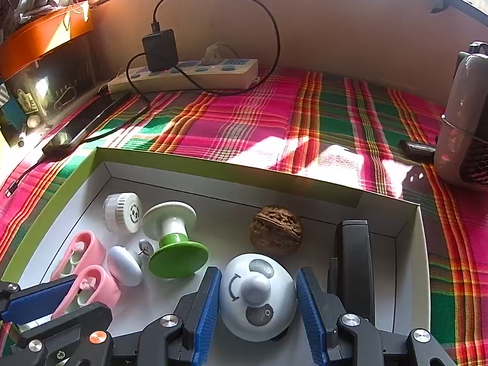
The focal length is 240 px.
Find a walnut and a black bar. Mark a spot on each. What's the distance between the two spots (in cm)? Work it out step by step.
Walnut: pixel (276, 229), depth ≈ 12.8 cm
Black bar: pixel (352, 265), depth ≈ 10.9 cm
Gap across the image ≈ 3.9 cm
Depth gap = 12.8 − 10.9 = 1.9 cm
Total distance = √(gap across the image² + depth gap²) = √(3.9² + 1.9²) = 4.3 cm
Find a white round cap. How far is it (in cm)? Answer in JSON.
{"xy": [121, 212], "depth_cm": 13.5}
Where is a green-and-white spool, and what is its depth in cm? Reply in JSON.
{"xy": [175, 239], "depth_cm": 12.1}
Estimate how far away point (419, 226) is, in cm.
11.3
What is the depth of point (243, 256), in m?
0.12
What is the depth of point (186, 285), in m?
0.13
